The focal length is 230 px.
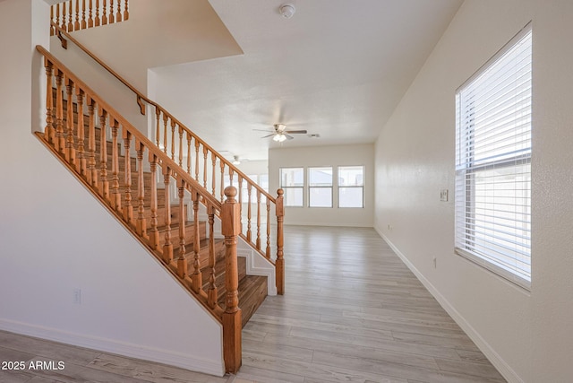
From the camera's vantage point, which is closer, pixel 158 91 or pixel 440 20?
pixel 440 20

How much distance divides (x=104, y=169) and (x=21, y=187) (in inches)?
32.9

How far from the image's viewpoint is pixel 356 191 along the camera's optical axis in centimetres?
761

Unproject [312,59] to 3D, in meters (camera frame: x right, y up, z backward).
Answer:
(0.30, 1.54, -2.67)

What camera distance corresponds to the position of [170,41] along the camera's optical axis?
9.33 feet

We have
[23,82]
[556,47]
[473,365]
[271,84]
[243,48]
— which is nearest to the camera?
[556,47]

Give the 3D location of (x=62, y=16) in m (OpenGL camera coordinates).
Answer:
(-3.30, 2.57, -3.37)

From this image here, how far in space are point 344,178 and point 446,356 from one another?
630 cm

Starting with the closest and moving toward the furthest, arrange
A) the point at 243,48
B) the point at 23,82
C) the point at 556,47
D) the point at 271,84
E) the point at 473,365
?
the point at 556,47 < the point at 473,365 < the point at 23,82 < the point at 243,48 < the point at 271,84

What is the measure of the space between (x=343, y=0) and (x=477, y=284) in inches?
97.3

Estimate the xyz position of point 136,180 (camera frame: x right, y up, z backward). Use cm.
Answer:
(-168, 12, -256)

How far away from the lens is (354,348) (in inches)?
67.8

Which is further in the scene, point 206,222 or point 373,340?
point 206,222

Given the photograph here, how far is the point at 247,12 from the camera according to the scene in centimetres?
198

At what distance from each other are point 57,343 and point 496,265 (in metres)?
3.32

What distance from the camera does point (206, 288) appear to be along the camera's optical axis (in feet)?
6.29

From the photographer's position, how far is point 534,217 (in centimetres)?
125

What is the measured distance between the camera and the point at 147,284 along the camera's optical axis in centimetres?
160

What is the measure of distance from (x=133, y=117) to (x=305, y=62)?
7.94 feet

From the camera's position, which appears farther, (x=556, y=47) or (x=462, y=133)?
(x=462, y=133)

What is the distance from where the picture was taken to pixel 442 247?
7.56 feet

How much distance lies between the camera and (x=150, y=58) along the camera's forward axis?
297 cm

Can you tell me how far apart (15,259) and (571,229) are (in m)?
3.68
